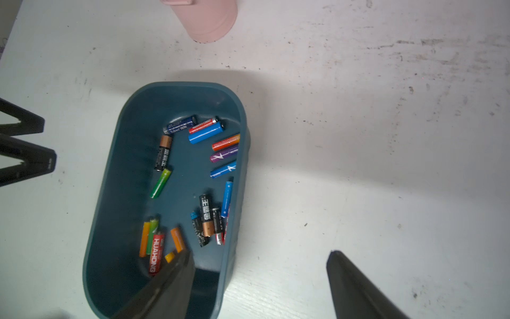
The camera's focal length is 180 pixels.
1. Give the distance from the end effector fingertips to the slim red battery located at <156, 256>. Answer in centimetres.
20.1cm
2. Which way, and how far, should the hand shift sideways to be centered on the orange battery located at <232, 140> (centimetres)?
left: 3.2cm
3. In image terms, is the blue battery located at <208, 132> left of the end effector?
yes
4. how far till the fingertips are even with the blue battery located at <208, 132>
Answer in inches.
6.8in
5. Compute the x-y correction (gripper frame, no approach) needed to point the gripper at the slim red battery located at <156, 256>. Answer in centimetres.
left: 13.0cm and down: 12.2cm
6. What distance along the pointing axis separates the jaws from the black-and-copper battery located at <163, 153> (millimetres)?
167mm
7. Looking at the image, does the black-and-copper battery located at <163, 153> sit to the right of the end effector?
no
